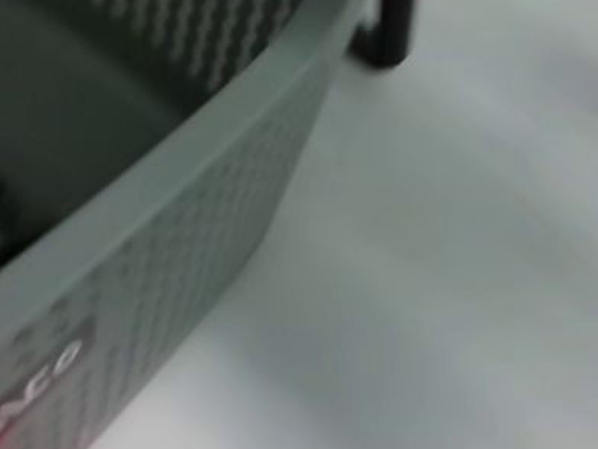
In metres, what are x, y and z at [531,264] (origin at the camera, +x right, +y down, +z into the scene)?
(0.100, 0.017, 0.404)

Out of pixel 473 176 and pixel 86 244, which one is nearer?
pixel 86 244

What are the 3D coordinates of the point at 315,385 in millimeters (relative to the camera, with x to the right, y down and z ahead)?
(6, 59, 341)

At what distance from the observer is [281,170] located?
0.302 metres

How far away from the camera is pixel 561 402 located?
1.198ft

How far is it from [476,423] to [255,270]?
4.02 inches

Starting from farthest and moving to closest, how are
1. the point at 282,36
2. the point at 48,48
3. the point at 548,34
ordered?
the point at 548,34 → the point at 48,48 → the point at 282,36

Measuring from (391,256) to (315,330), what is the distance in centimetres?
5.2

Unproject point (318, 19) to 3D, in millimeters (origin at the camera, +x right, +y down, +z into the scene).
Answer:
(4, -47, 214)

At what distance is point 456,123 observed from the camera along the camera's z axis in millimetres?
444

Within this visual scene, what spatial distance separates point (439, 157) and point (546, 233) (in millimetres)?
59

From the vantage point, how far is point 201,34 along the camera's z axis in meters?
0.356

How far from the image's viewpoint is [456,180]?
42.1 cm

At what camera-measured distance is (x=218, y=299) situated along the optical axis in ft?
1.123

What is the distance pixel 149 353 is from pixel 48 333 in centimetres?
8.9

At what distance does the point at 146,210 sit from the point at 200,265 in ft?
0.319

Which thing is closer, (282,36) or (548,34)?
(282,36)

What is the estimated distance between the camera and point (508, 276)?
0.396 meters

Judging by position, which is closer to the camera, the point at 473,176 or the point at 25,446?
the point at 25,446

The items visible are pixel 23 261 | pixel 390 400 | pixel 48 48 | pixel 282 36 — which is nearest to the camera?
pixel 23 261

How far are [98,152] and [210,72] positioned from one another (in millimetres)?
55

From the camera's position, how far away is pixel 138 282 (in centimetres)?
22.9

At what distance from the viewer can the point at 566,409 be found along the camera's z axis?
1.193ft
